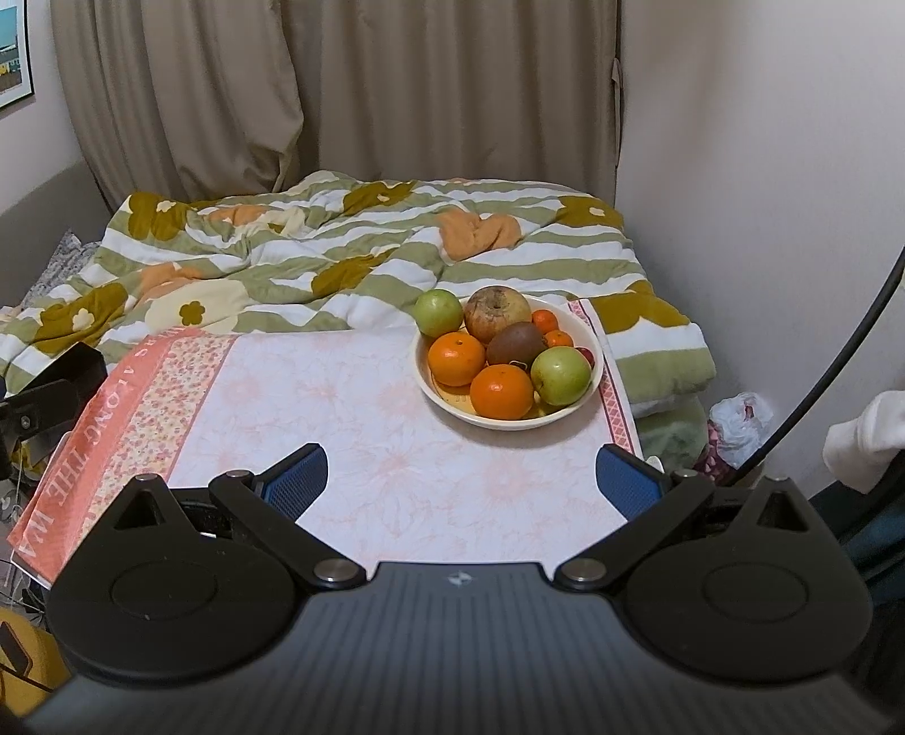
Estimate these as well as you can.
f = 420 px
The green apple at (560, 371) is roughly 5.3 centimetres across.
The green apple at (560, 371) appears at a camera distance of 37.0 centimetres.
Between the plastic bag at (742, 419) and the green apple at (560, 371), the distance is 59.0 centimetres.
